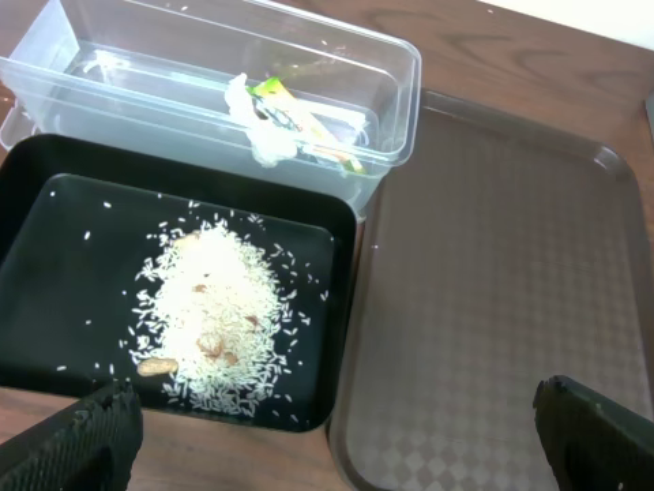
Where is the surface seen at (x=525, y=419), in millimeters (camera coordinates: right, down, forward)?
(163, 143, 358)

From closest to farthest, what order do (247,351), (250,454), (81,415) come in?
(81,415)
(250,454)
(247,351)

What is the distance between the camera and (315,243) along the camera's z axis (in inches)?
15.49

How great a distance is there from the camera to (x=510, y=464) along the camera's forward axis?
0.340 metres

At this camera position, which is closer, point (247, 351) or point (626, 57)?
point (247, 351)

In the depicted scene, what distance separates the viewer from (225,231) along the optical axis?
0.381 m

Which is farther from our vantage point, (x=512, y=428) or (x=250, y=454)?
(x=512, y=428)

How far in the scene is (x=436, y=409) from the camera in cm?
34.8

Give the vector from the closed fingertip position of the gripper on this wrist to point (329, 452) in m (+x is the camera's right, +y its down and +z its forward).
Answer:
(0.001, 0.117, 0.227)

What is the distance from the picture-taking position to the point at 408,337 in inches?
14.60

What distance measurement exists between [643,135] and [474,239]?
0.311 meters

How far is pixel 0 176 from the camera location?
0.326m

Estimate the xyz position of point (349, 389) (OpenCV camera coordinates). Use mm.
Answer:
(18, 112, 343)

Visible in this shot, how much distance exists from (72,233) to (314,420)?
0.240m

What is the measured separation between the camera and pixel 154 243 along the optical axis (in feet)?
1.196

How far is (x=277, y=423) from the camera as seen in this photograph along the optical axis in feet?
1.056

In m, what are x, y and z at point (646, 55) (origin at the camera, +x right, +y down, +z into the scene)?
(0.461, -0.274, 0.623)

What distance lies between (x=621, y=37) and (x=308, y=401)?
26.31 inches

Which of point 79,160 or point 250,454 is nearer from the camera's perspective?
point 250,454

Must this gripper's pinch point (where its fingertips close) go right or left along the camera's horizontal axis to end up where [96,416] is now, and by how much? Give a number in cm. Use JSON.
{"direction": "left", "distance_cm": 4.2}

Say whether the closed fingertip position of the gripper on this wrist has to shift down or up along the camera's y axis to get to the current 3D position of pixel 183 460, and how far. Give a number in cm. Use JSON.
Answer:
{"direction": "down", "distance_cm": 11.4}

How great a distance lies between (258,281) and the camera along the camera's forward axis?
1.196 feet

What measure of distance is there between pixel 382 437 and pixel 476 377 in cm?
9.6

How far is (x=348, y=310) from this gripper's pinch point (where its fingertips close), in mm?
248

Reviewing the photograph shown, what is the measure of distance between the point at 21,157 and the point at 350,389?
12.19 inches

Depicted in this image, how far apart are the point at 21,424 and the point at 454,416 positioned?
310mm

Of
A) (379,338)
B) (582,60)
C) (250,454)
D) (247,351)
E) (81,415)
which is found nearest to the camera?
(81,415)
